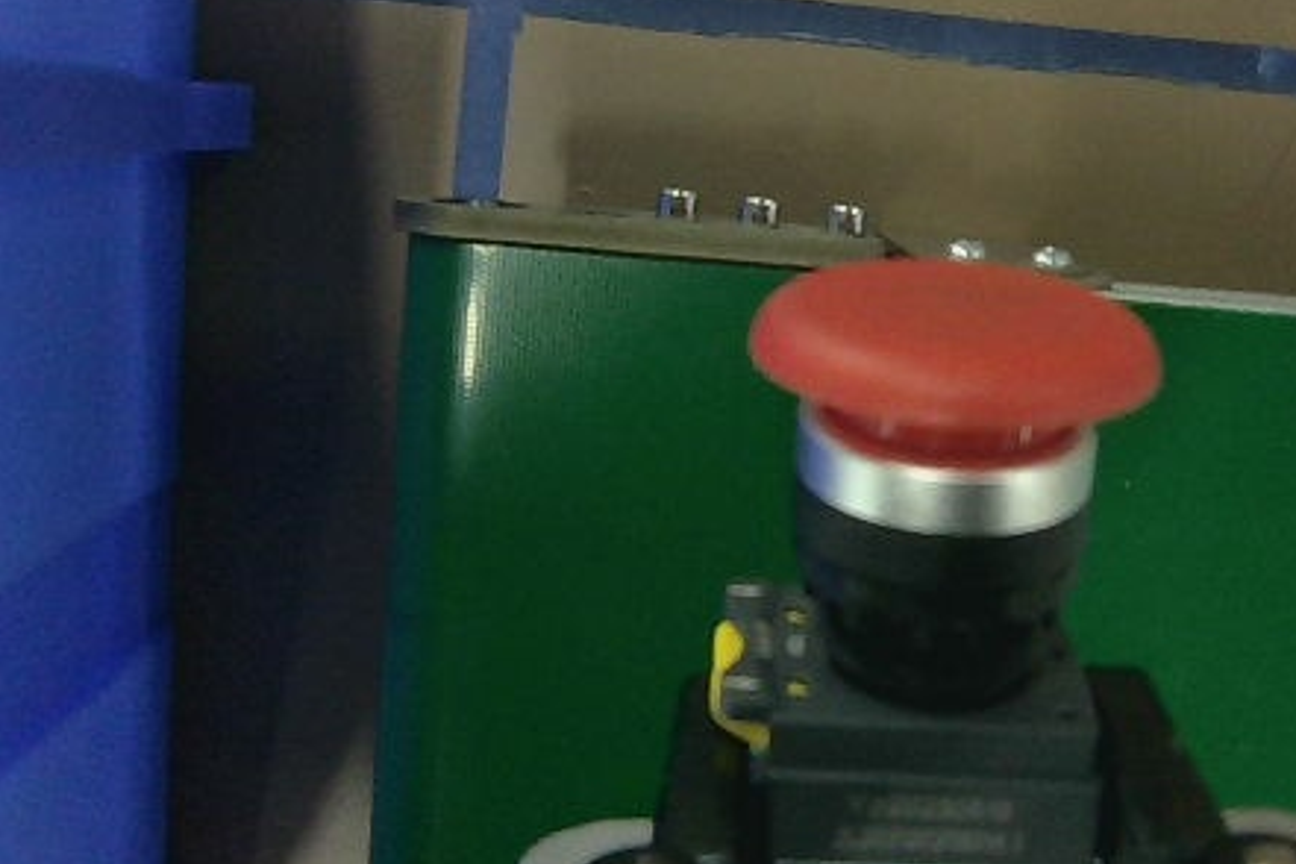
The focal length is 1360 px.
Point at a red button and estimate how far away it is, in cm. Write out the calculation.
Location: (930, 362)
Edges: (753, 351), (1158, 371)
Size in pixels = sqrt((1158 - 753)**2 + (371 - 351)**2) = 405 px
True size ~ 4.1 cm
Distance from the camera = focal length * true size / size in pixels = 1360 * 4.1 / 405 = 13.8 cm
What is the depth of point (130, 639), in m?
0.271
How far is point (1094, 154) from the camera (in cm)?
29.3
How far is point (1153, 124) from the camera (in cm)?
29.3
